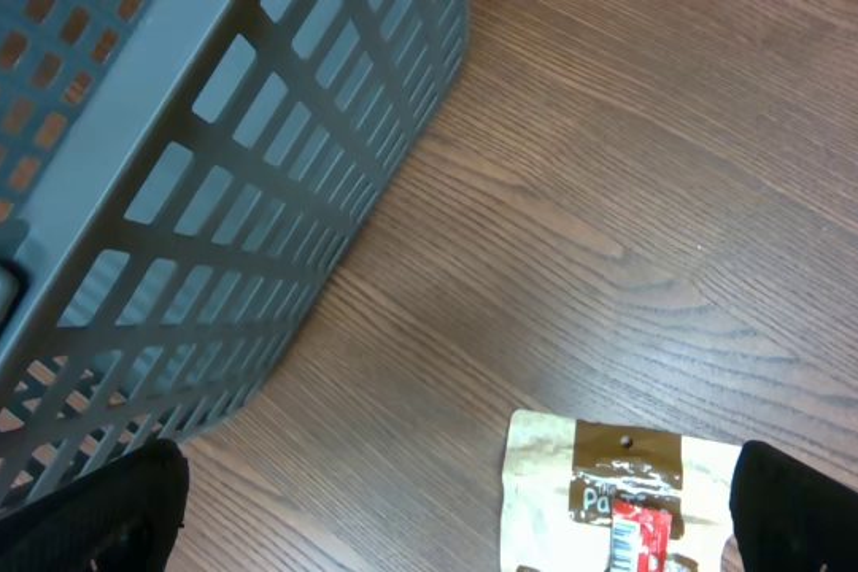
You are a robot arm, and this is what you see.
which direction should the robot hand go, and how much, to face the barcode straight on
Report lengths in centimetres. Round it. right: 11 and down: 20
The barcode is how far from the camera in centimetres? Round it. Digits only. 31
